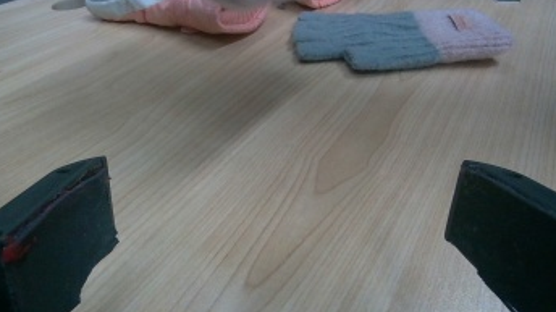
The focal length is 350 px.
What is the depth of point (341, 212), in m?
0.161
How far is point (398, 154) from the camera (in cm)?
18.9
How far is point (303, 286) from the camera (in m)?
0.134
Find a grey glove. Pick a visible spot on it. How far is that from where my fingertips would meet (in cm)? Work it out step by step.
Where the fingertips would meet: pixel (277, 183), depth ≈ 11.4 cm
Grey glove: pixel (380, 39), depth ≈ 27.8 cm
Ahead = object depth − fingertip depth = 27.8 − 11.4 = 16.4 cm
Right of the fingertips ≈ 9.6 cm
Down from the fingertips ≈ -10.3 cm
Distance = √(ahead² + right² + down²) = √(16.4² + 9.6² + (-10.3)²) = 21.6 cm
